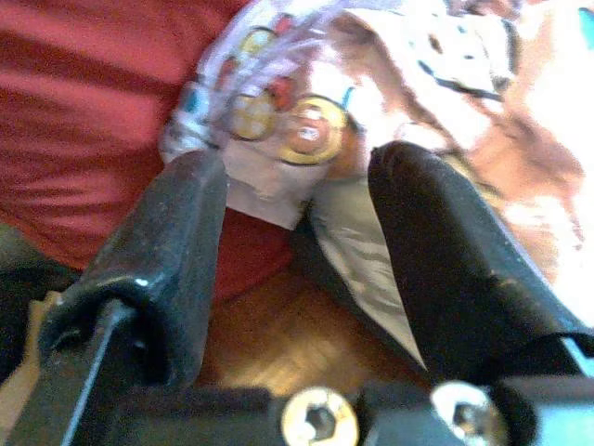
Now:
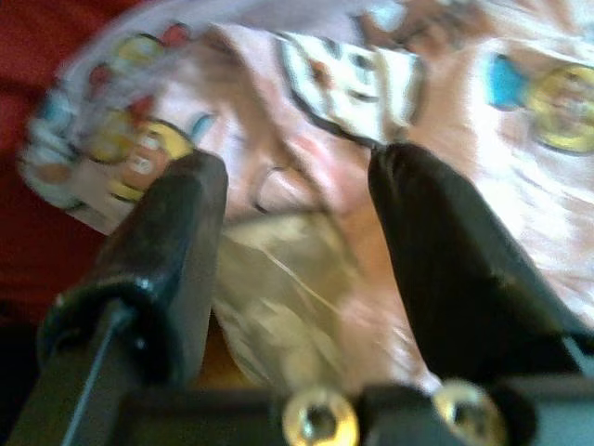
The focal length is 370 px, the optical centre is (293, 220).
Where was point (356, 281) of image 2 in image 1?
[498, 200]
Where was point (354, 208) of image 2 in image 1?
[480, 146]
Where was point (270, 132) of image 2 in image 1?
[403, 94]
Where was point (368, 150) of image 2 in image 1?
[482, 99]
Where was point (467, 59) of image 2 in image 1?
[552, 15]
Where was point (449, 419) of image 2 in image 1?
on the gripper
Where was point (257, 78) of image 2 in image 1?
[389, 51]
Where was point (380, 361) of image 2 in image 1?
[550, 246]
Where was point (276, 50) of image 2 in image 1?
[399, 27]
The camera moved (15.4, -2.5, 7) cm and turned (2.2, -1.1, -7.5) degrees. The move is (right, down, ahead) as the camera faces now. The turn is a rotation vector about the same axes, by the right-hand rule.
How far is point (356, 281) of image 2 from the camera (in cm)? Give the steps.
Match in image 1: (498, 200)
Lens distortion: small
Corrected for the turn = (498, 200) rotated by (-2.2, 1.1, 7.5) degrees = (507, 242)
Disparity in x = 507 - 356 = 151 px
Pixels from centre = 507 - 293 = 214 px
Depth = (focal length · move right - pixels from centre · move ahead) / disparity = (370 · 15.4 - 214 · 7) / 151 = (5698 - 1498) / 151 = 4200 / 151 = 27.8 cm
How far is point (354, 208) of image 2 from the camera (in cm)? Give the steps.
Match in image 1: (480, 146)
Lens distortion: small
Corrected for the turn = (480, 146) rotated by (-2.2, 1.1, 7.5) degrees = (495, 185)
Disparity in x = 495 - 354 = 141 px
Pixels from centre = 495 - 293 = 202 px
Depth = (focal length · move right - pixels from centre · move ahead) / disparity = (370 · 15.4 - 202 · 7) / 141 = (5698 - 1414) / 141 = 4284 / 141 = 30.4 cm
